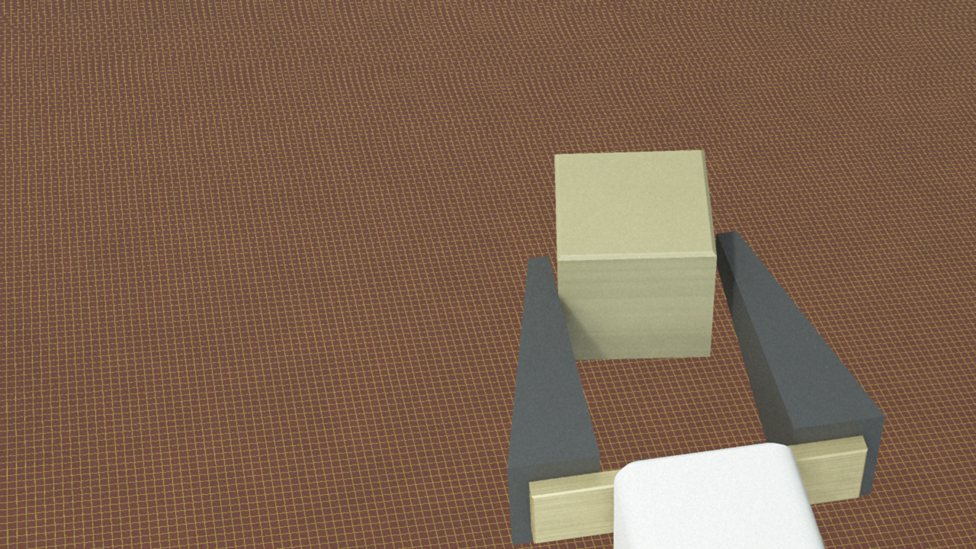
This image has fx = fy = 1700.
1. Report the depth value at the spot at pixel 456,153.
217 cm
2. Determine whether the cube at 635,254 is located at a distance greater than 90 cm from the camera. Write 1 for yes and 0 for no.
0
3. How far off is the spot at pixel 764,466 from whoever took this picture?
47 cm
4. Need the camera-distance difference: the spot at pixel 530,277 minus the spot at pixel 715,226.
-155 cm
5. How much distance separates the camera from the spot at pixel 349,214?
207 cm
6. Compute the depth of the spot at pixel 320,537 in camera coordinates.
168 cm
